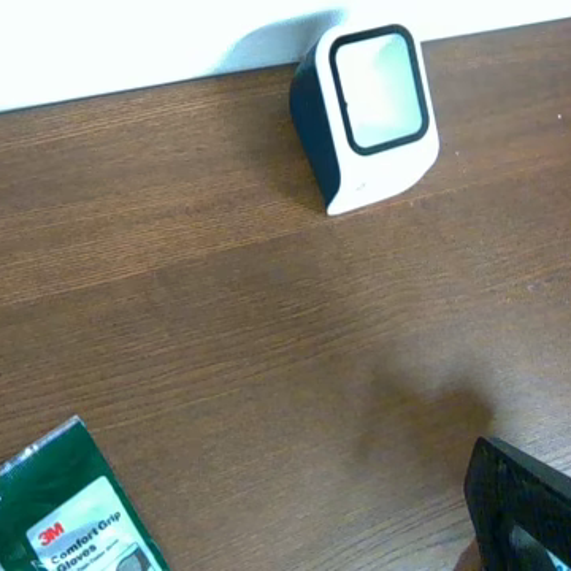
### If the scanner at [373, 110] were exchanged with the green glove package at [72, 524], would the scanner at [373, 110] have to travel leftward in the camera's view?
yes

### Dragging the scanner at [373, 110] to the right in the image: toward the centre or away from the centre?
away from the centre

